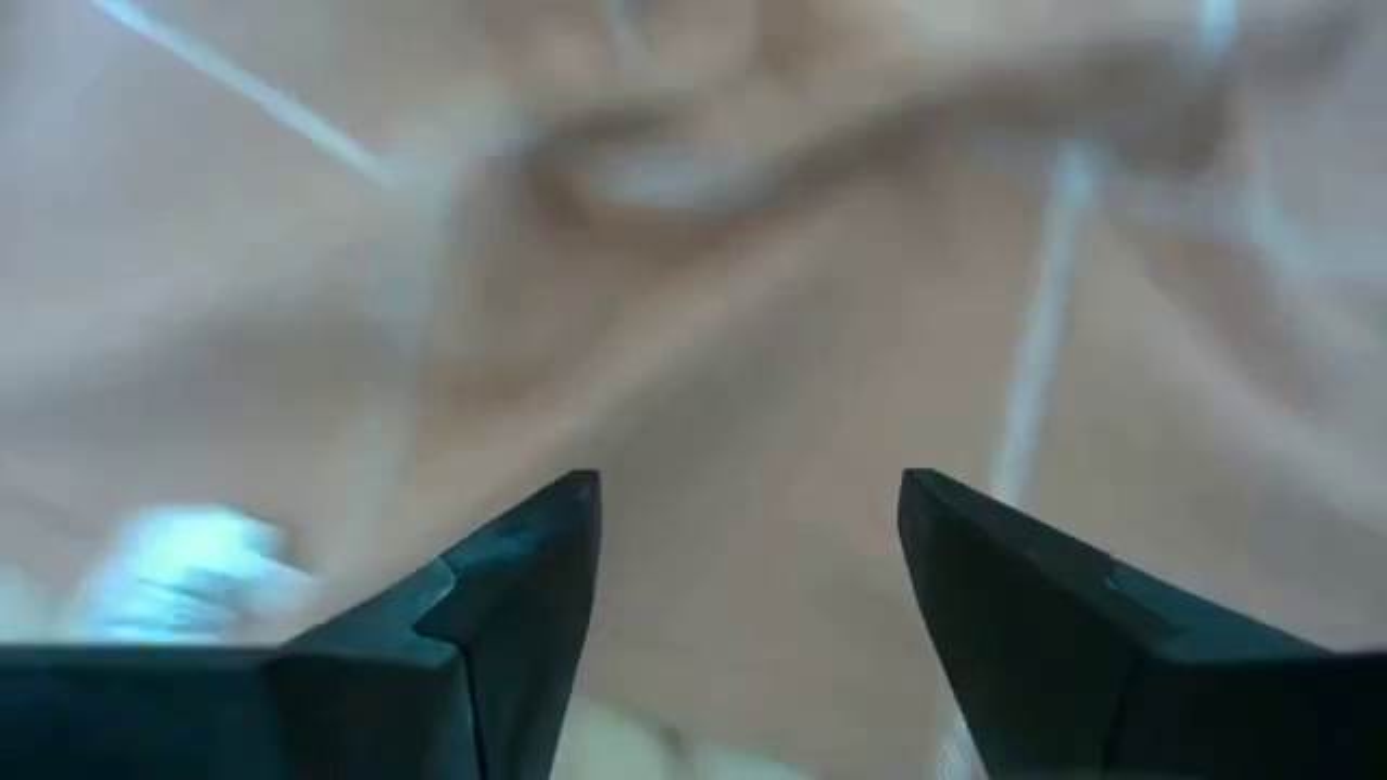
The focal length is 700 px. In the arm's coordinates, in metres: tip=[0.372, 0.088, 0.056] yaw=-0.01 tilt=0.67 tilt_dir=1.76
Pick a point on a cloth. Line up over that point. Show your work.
Cloth: pixel (748, 252)
Going straight down, the gripper lands at: (777, 541)
Gap right in the picture ≈ -0.006 m
Gap up in the picture ≈ 0.074 m
Picture right, in the arm's axes = (cos(yaw), sin(yaw)) = (cos(-0.01), sin(-0.01)) = (1.000, -0.010)
Picture up, in the arm's axes = (-sin(yaw), cos(yaw)) = (0.010, 1.000)
Move = gap right × picture right + gap up × picture up = -0.006 × (1.000, -0.010) + 0.074 × (0.010, 1.000) = (-0.005, 0.074) m
New position = tip + move = (0.372, 0.088) + (-0.005, 0.074) = (0.367, 0.162) m
Length of the move = √((-0.005)² + 0.074²) = 0.074 m
Lined up before the move (within 0.02 m)? 0.074 ≥ 0.02, so no
